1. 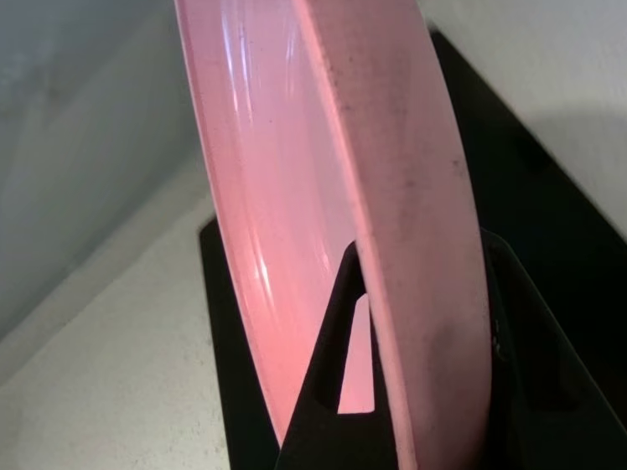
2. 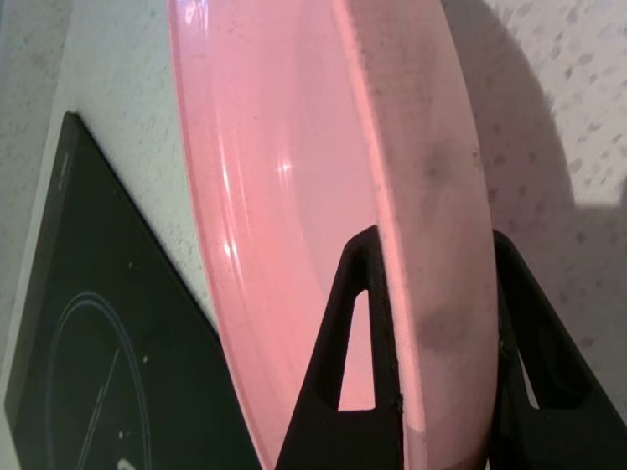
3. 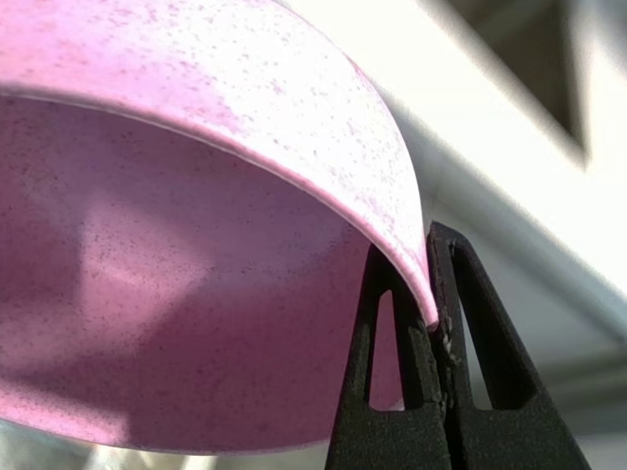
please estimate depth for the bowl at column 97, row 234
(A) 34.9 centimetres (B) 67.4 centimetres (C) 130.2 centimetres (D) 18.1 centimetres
(D)

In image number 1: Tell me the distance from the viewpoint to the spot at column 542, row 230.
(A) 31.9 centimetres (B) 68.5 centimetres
(A)

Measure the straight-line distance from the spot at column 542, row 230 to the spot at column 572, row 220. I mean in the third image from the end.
1.9 centimetres

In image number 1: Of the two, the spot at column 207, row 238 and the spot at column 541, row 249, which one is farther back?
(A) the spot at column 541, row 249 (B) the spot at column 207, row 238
(B)

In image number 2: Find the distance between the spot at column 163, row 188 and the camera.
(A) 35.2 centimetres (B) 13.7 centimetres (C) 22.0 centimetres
(A)

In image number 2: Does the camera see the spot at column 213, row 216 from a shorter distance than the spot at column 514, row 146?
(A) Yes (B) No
(B)

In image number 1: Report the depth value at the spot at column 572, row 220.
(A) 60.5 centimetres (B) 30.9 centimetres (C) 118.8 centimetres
(B)

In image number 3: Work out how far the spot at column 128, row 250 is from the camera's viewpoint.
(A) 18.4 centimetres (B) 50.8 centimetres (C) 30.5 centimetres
(A)

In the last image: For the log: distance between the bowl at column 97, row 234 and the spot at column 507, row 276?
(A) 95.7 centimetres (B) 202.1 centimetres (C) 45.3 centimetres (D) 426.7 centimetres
(C)

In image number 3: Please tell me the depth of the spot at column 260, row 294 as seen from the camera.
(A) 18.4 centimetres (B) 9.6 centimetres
(A)

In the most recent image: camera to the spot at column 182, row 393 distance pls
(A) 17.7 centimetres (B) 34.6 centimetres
(A)

